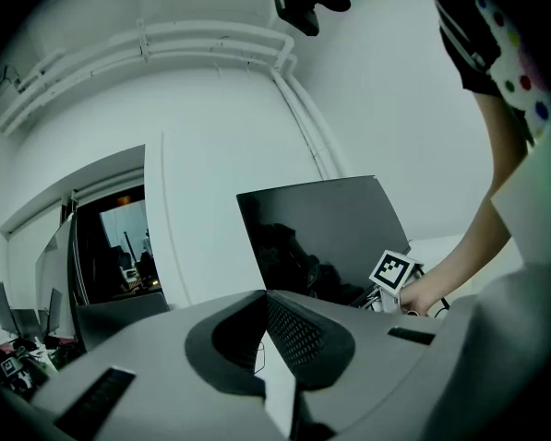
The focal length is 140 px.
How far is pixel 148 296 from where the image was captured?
38.3 centimetres

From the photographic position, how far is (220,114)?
78.6 cm

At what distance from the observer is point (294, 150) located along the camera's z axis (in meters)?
0.951

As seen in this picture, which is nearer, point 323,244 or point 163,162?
point 323,244

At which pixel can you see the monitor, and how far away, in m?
(322, 234), 0.361 m

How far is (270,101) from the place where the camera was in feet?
3.295

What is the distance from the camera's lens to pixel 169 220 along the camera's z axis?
55.9 cm

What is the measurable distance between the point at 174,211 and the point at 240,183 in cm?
37.3

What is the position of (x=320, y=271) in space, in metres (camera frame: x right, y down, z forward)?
(0.111, 0.125, 0.323)

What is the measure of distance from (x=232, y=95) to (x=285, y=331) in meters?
1.391

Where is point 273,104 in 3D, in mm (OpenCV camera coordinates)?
(-4, -1010, 1004)

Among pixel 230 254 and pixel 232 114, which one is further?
pixel 232 114

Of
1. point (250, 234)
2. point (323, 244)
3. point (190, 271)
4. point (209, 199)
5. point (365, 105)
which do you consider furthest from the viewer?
point (365, 105)

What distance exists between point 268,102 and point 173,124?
789mm

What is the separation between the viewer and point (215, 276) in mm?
590

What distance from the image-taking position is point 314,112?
1.093 m

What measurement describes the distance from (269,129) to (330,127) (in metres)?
0.620

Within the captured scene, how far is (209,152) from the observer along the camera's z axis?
708mm
